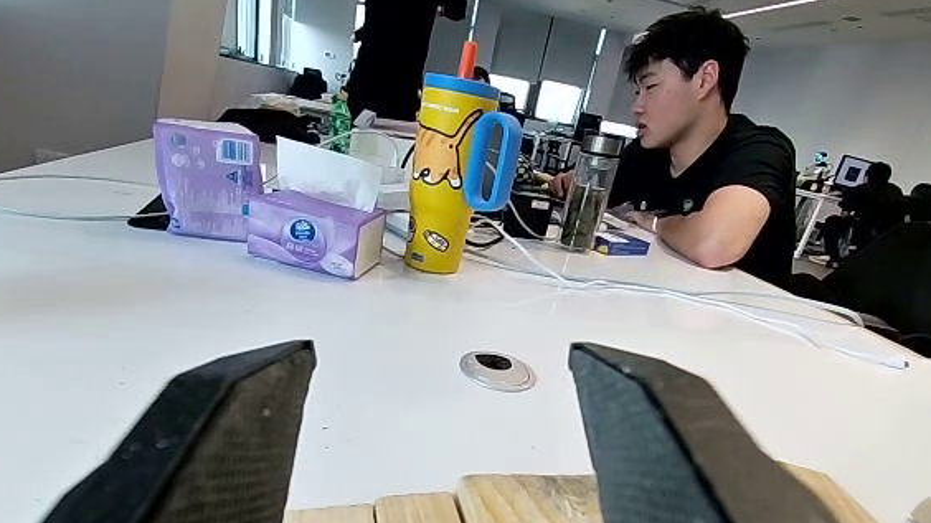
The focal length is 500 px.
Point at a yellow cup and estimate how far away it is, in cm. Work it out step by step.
Location: (456, 119)
Endpoints: (450, 272), (476, 82)
Span in pixels = sqrt((476 - 450)^2 + (272 - 82)^2) = 192 px
Actual span: about 20.1 cm
Distance = focal length * actual span / span in pixels = 500 * 20.1 / 192 = 52.3 cm
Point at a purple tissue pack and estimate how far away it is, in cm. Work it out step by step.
Location: (207, 162)
Endpoints: (204, 236), (210, 122)
Span in pixels = sqrt((210 - 204)^2 + (236 - 122)^2) = 114 px
Actual span: about 11.6 cm
Distance = focal length * actual span / span in pixels = 500 * 11.6 / 114 = 50.9 cm
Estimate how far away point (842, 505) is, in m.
0.266
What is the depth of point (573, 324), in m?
0.496
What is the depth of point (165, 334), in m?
0.338
